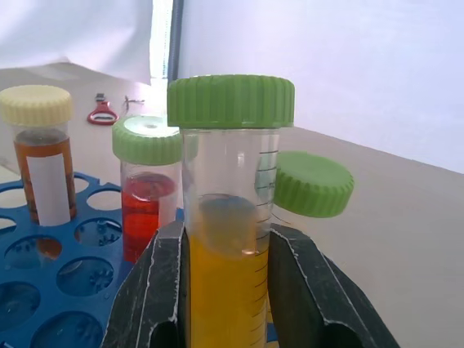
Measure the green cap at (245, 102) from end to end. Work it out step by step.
True size ≈ 3.1 cm
Edge pixels: (167, 102), (293, 102)
Size in pixels = 293 - 167 = 126 px
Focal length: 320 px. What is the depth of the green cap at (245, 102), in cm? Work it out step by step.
Distance = focal length · true size / size in pixels = 320 · 3.1 / 126 = 7.9 cm
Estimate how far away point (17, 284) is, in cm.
15.5
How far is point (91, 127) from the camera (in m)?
0.457
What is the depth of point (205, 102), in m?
0.073
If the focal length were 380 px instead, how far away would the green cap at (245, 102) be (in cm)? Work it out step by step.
Distance = focal length · true size / size in pixels = 380 · 3.1 / 126 = 9.3 cm
